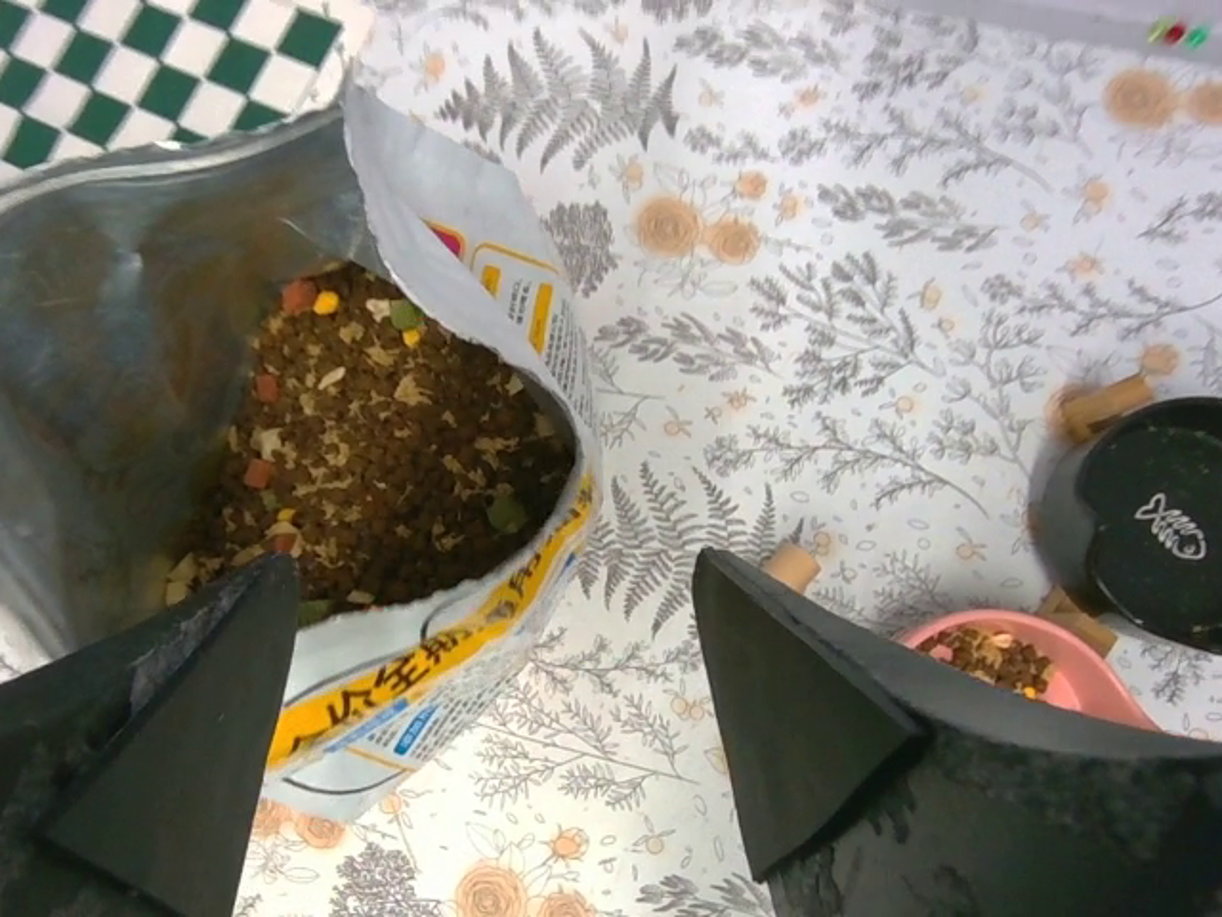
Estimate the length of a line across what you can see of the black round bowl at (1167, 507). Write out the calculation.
Real span: about 12.0 cm
Opposite edges: (1168, 402), (1168, 639)
Span in pixels = 639 - 402 = 237 px
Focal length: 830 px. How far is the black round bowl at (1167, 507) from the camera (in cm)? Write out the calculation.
Distance = focal length * real span / span in pixels = 830 * 12.0 / 237 = 42.0 cm
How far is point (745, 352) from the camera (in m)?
0.496
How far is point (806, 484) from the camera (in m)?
0.480
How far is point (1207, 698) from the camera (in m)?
0.438
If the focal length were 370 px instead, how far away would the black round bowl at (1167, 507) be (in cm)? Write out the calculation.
Distance = focal length * real span / span in pixels = 370 * 12.0 / 237 = 18.7 cm
